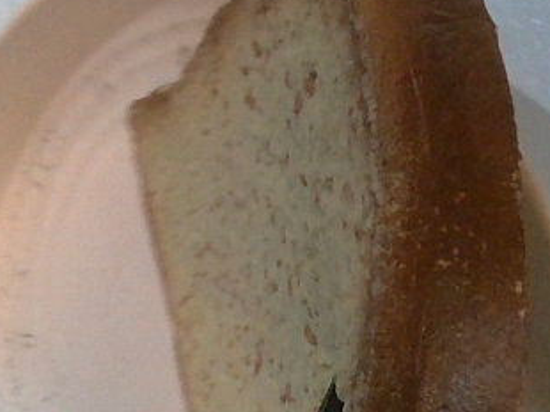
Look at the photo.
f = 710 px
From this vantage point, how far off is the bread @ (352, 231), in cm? About 8.0 centimeters
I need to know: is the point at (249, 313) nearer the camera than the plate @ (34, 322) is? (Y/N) Y
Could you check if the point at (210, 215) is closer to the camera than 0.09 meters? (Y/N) N
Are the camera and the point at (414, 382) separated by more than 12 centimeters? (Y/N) N
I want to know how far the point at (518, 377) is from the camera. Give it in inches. About 2.8 inches
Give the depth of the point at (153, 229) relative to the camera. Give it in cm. About 20.8 centimeters
